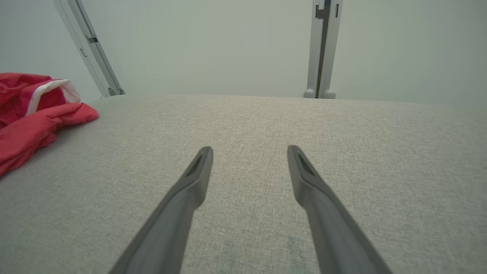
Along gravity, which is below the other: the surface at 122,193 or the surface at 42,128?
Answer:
the surface at 122,193
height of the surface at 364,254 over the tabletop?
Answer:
about 0.088 m
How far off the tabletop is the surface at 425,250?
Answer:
about 0.000 m
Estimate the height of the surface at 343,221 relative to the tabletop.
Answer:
about 0.087 m
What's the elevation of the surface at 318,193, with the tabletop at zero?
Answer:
about 0.084 m
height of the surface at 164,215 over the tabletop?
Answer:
about 0.093 m
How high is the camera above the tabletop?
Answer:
about 0.151 m
